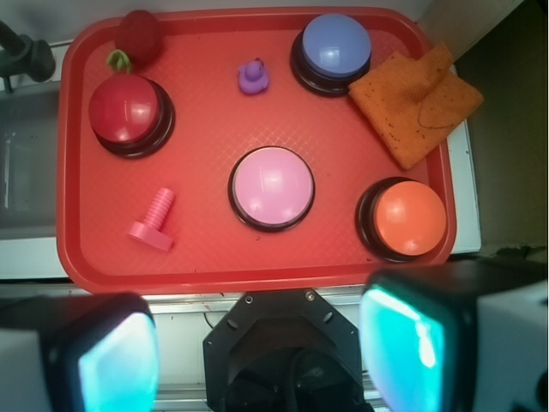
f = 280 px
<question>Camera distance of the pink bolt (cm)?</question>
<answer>26.5cm</answer>
